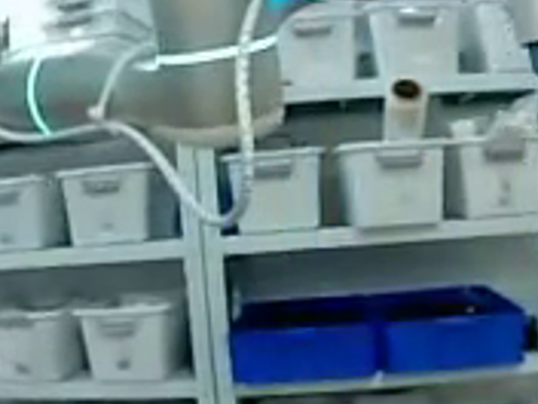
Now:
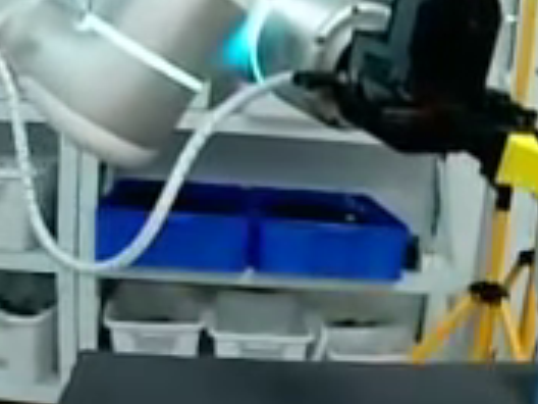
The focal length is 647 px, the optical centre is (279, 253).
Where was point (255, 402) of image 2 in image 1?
out of view
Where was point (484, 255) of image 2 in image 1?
out of view
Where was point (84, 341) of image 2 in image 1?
out of view
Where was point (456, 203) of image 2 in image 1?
out of view
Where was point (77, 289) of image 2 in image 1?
out of view
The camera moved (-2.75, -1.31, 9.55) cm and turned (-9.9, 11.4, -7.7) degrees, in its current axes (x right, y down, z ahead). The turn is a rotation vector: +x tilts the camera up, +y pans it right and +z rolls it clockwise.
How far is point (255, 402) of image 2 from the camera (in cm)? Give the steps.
Same point in image 1: out of view, so can't triangulate
Depth ≈ 54.3 cm
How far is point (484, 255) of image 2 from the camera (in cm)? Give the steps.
Same point in image 1: out of view, so can't triangulate
Depth ≈ 179.6 cm
